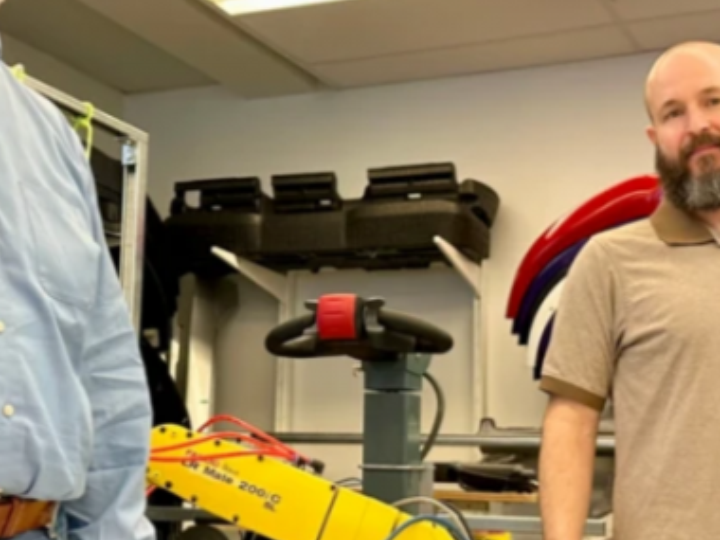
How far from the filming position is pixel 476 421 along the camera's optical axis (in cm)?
463

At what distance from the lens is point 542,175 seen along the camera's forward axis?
4.78 meters

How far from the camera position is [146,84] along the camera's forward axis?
5.44 m

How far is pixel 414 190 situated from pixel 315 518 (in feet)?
8.30

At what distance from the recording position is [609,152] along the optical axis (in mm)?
4698

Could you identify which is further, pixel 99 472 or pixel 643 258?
pixel 643 258

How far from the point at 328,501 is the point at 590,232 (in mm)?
2238

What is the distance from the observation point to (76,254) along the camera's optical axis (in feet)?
4.08

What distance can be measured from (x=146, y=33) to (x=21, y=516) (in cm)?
362

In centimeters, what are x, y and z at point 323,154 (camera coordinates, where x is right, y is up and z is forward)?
(-17, 52, 515)

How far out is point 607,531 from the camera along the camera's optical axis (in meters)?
3.28

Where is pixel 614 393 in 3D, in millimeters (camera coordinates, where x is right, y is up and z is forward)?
(374, -181, 1710)

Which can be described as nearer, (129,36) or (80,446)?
(80,446)

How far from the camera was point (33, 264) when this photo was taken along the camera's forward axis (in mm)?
1156

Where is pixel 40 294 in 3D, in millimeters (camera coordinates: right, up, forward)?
(-322, -25, 1146)

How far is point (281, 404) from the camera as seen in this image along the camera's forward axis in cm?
499

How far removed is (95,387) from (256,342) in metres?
3.83

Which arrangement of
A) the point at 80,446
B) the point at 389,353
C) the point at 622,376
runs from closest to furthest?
the point at 80,446 < the point at 622,376 < the point at 389,353

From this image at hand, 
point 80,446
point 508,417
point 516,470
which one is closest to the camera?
point 80,446

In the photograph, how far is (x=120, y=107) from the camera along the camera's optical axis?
5556 mm

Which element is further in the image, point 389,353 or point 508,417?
point 508,417

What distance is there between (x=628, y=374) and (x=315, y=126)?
3.64 meters

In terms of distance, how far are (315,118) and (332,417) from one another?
135cm
